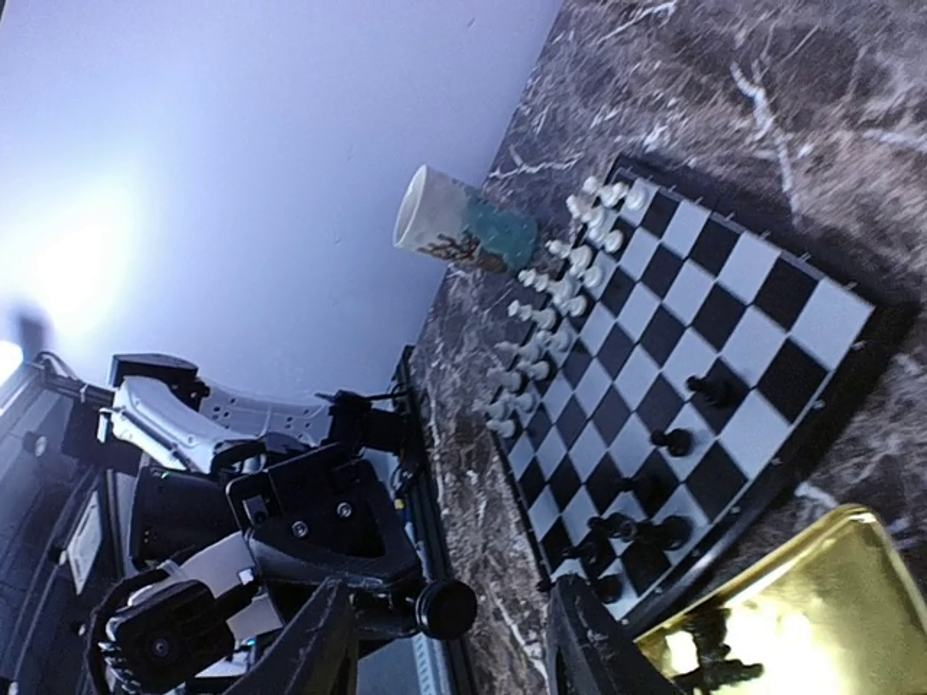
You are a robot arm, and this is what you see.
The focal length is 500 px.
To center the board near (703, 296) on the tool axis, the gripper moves 14.4 cm right and 0.3 cm up.
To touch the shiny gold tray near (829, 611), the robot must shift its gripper 16.0 cm right, 7.7 cm down and 2.4 cm forward.
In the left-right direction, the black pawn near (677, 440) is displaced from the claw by 11.9 cm right.
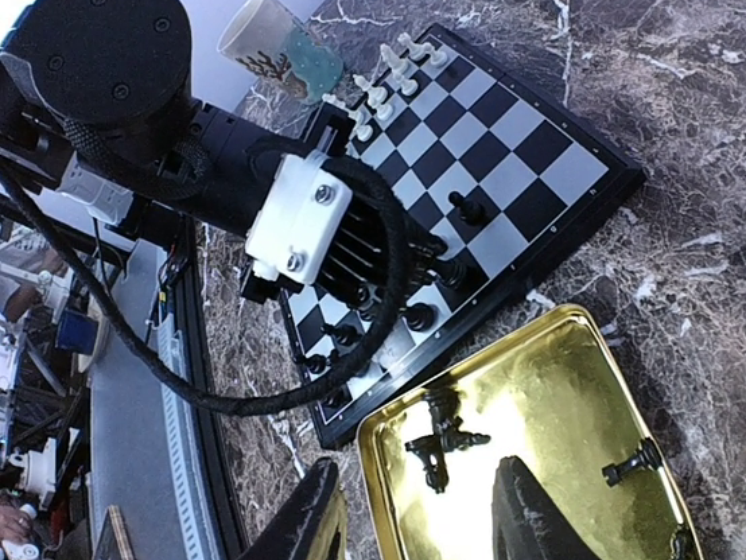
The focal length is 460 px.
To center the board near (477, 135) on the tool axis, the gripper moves 4.3 cm right and 1.9 cm up.
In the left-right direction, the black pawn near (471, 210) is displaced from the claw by 3.4 cm right.
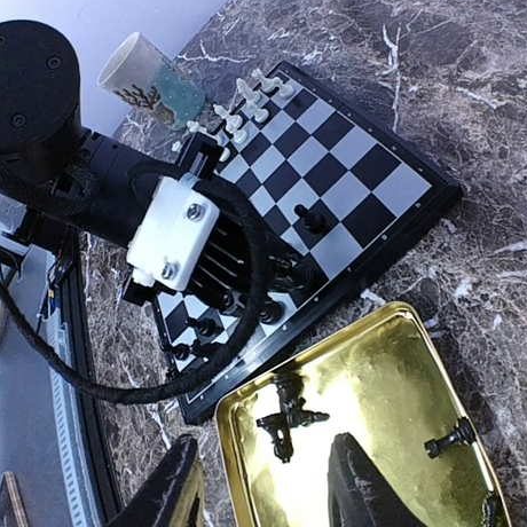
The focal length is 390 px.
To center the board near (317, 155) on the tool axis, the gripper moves 4.5 cm right and 2.3 cm up.
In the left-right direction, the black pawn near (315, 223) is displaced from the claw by 3.8 cm right.
